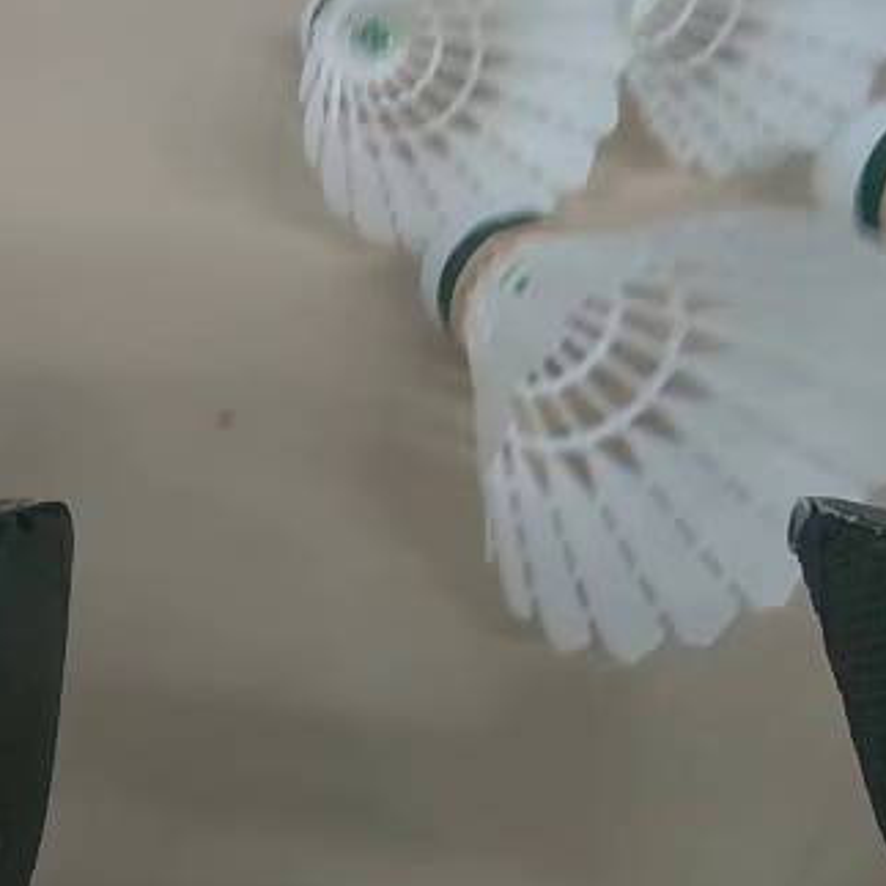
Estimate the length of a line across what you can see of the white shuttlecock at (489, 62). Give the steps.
Real span ≈ 6.7 cm
Edge pixels: (305, 120), (606, 26)
Span in the image = sqrt((606 - 305)^2 + (120 - 26)^2) = 315 px
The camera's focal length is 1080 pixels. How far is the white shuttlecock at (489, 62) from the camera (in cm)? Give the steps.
Depth = focal length * real span / span in the image = 1080 * 6.7 / 315 = 23.0 cm
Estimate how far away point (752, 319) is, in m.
0.163
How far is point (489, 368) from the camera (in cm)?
17.4
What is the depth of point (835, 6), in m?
0.236
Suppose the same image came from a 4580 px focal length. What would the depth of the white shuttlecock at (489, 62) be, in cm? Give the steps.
Depth = focal length * real span / span in the image = 4580 * 6.7 / 315 = 97.4 cm
